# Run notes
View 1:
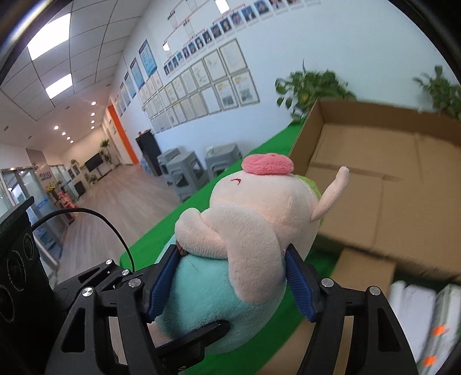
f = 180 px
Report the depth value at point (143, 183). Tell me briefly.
The camera is separated from point (143, 183) by 11.6 feet.
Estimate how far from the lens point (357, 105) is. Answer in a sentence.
As far as I can tell, point (357, 105) is 1.2 feet from the camera.
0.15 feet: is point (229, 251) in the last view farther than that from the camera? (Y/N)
Y
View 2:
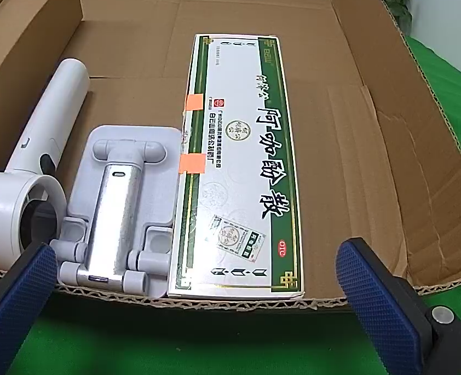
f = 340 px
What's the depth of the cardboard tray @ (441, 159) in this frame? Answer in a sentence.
The cardboard tray @ (441, 159) appears at a camera distance of 0.5 feet.
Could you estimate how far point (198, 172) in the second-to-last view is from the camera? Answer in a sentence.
The scene depth at point (198, 172) in the second-to-last view is 7.3 feet.
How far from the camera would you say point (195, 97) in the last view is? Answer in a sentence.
From where the picture was taken, point (195, 97) in the last view is about 0.6 feet away.
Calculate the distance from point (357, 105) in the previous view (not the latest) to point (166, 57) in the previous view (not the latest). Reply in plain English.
Straight-line distance, point (357, 105) in the previous view (not the latest) to point (166, 57) in the previous view (not the latest): 7.8 feet.
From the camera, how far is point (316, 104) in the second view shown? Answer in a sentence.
The z-distance from the camera to point (316, 104) in the second view shown is 0.8 feet.
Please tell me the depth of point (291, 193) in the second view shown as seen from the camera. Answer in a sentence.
The z-distance from the camera to point (291, 193) in the second view shown is 0.5 feet.
